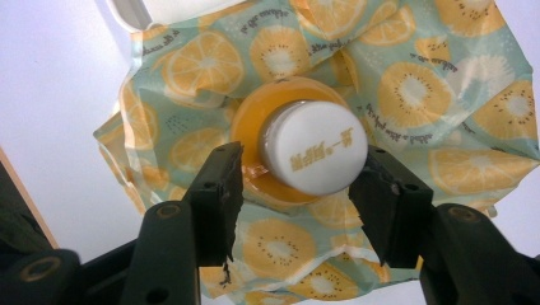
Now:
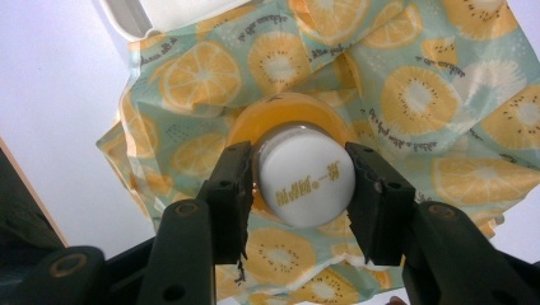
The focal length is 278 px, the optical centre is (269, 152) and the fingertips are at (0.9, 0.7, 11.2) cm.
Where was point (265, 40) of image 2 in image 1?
[267, 33]
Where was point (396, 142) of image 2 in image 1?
[393, 136]
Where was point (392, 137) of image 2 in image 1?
[389, 131]
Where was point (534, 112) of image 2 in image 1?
[523, 105]
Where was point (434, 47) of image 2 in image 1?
[428, 45]
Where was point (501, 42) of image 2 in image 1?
[490, 38]
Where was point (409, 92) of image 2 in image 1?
[405, 86]
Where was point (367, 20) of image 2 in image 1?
[364, 18]
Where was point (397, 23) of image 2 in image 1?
[392, 23]
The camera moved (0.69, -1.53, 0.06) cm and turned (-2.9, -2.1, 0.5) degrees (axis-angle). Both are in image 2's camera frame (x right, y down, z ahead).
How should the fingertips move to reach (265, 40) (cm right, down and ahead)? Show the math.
In image 1: (267, 33)
Lens distortion: small
Without the rotation = (267, 33) rotated by (2.9, 2.1, -0.5) degrees = (276, 16)
Shift in y = 16 - 40 = -24 px
Pixels from centre = 16 - 152 = -136 px
Depth = (focal length × move down - pixels from centre × move ahead) / shift = (278 × (-1.53) - (-136) × 0.06) / (-24) = (-425.34 - (-8.16)) / (-24) = -417.18 / (-24) = 17.4 cm
Right of the camera = (x - centre x) × depth / focal length = (265 - 269) × 17.4 / 278 = -0.3 cm
Down from the camera = (y - centre y) × depth / focal length = (40 - 152) × 17.4 / 278 = -7.0 cm
From the fingertips = (right, down, depth) - fingertips = (-0.3, -7.0, 17.4) - (0.9, 0.7, 11.2) = (-1.2, -7.7, 6.2) cm
If I closed now, would that point be between the fingertips? no
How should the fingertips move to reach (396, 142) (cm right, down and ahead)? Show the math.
In image 1: (393, 136)
Lens distortion: small
Without the rotation = (393, 136) rotated by (2.9, 2.1, -0.5) degrees = (406, 120)
Shift in y = 120 - 142 = -22 px
Pixels from centre = 120 - 152 = -32 px
Depth = (focal length × move down - pixels from centre × move ahead) / shift = (278 × (-1.53) - (-32) × 0.06) / (-22) = (-425.34 - (-1.92)) / (-22) = -423.42 / (-22) = 19.2 cm
Right of the camera = (x - centre x) × depth / focal length = (396 - 269) × 19.2 / 278 = 8.8 cm
Down from the camera = (y - centre y) × depth / focal length = (142 - 152) × 19.2 / 278 = -0.7 cm
From the fingertips = (right, down, depth) - fingertips = (8.8, -0.7, 19.2) - (0.9, 0.7, 11.2) = (7.9, -1.4, 8.0) cm
If I closed now, would that point be between the fingertips? no
